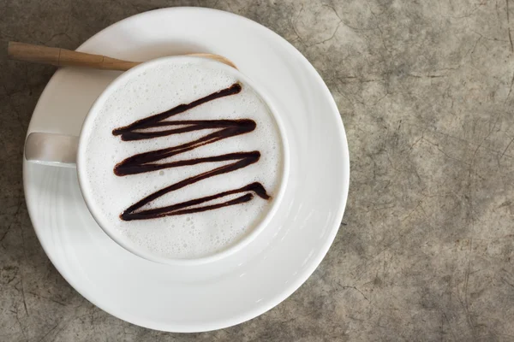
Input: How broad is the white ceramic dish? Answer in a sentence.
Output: That'd be about 15.8 cm.
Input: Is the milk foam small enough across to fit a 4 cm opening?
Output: no
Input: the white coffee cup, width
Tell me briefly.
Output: Somewhere near 8.2 cm.
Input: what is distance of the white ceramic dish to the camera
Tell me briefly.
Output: 39.1 cm or so.
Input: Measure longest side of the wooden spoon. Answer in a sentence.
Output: That's around 10.9 cm.
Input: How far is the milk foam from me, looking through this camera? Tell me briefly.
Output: Maybe 35.0 cm.
